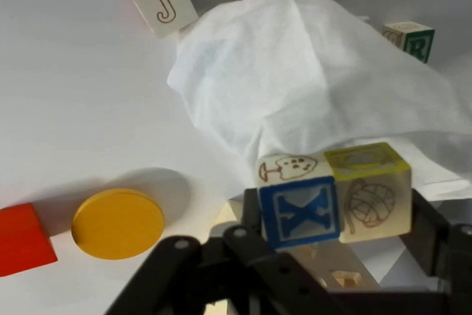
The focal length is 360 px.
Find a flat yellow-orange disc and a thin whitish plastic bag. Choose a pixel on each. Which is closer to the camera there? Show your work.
Flat yellow-orange disc: at (117, 225), depth ≈ 30.1 cm
Thin whitish plastic bag: at (302, 78), depth ≈ 15.7 cm
Compare the depths: 15.7 < 30.1
Closer: thin whitish plastic bag
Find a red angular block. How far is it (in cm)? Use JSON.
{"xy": [17, 241], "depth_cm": 26.2}
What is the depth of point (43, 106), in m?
0.250
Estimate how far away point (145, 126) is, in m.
0.285
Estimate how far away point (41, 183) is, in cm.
28.0
